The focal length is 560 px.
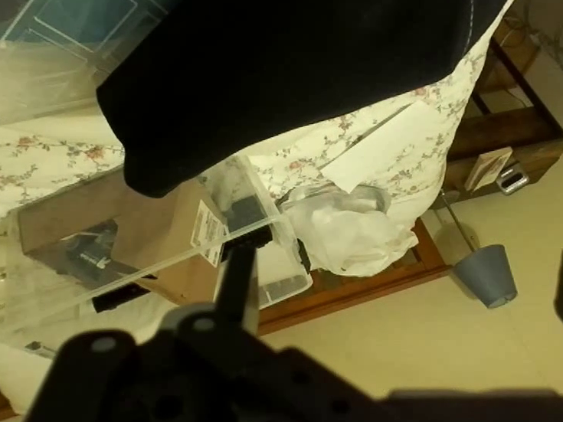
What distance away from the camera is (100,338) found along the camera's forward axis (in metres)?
0.109

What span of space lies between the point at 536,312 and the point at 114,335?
227.5cm

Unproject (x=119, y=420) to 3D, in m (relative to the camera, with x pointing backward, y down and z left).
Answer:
(-0.101, 0.037, 0.028)

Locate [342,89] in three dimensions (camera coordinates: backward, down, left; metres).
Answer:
(-0.428, -0.094, -0.047)

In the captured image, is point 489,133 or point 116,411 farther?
point 489,133

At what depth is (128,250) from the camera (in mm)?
1034

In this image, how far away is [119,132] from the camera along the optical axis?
1.821 feet

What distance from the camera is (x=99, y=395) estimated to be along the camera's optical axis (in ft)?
0.314

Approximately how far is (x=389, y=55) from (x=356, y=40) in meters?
0.027

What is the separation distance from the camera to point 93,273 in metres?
1.052

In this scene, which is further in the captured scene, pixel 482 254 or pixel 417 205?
pixel 482 254

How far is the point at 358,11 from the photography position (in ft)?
1.300

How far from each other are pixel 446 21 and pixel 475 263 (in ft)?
6.089

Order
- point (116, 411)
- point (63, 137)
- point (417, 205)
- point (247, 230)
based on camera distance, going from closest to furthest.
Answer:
1. point (116, 411)
2. point (63, 137)
3. point (247, 230)
4. point (417, 205)

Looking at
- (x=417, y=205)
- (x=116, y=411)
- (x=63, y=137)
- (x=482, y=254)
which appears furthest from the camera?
(x=482, y=254)

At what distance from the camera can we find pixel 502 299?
2.094 m

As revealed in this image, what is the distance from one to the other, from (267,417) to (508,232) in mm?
2409

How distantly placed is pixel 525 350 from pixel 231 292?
2.160 meters

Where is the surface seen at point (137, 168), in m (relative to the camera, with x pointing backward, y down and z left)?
(-0.553, -0.041, 0.139)

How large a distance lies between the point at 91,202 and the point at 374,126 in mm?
649

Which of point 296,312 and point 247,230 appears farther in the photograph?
point 296,312

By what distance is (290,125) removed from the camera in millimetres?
466

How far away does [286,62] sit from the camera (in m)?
0.423
